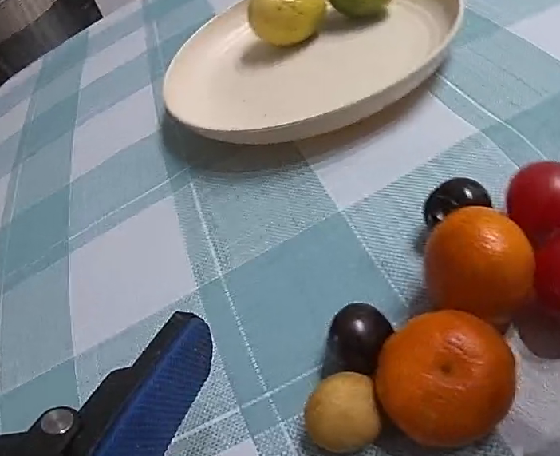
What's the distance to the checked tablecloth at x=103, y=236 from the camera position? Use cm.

27.3 cm

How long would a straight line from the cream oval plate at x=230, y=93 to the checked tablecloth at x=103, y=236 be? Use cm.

12.3 cm

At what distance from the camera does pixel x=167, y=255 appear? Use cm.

24.4 cm

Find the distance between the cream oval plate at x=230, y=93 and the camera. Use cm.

31.3 cm

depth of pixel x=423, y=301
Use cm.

17.7 cm

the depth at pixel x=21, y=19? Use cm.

146.5 cm

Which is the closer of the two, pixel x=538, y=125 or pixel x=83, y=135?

pixel x=538, y=125

